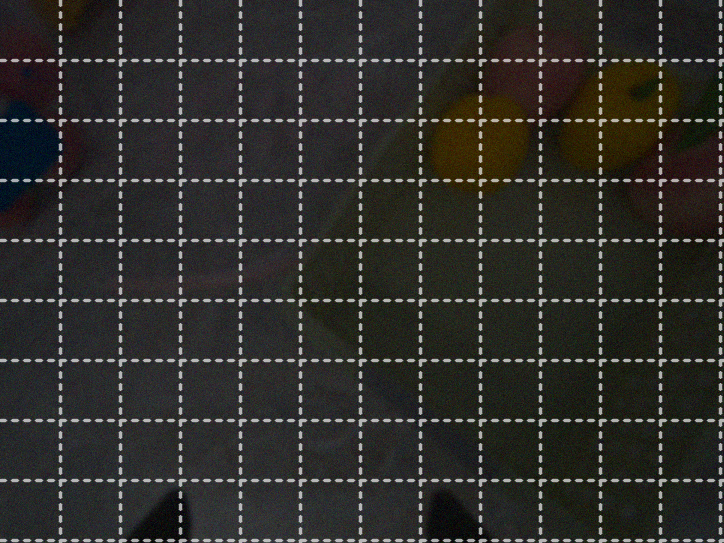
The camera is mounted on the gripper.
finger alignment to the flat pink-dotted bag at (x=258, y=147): Left by 54 mm, up by 57 mm
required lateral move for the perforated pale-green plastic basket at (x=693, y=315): Right
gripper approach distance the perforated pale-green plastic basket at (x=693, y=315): 135 mm
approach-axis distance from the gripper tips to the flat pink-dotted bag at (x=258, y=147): 312 mm
